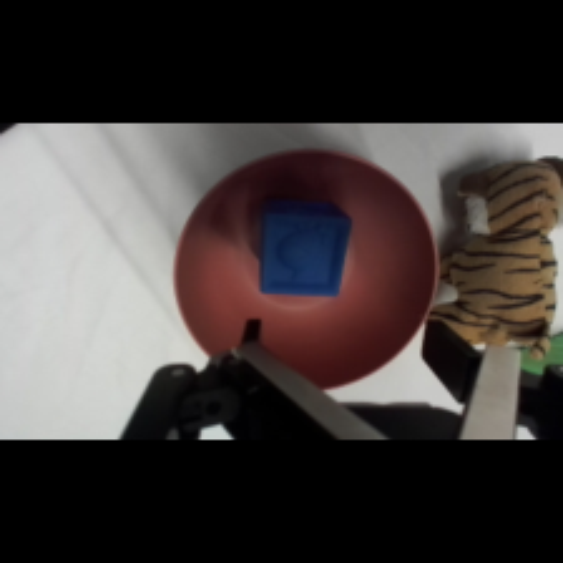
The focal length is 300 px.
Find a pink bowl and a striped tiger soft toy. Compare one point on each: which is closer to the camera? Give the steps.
Pink bowl: pixel (390, 280), depth ~ 23.5 cm
Striped tiger soft toy: pixel (503, 280), depth ~ 19.5 cm
Comparison: 19.5 < 23.5
Answer: striped tiger soft toy
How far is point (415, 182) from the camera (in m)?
0.232
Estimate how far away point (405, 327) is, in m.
0.221
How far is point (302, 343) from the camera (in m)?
0.266
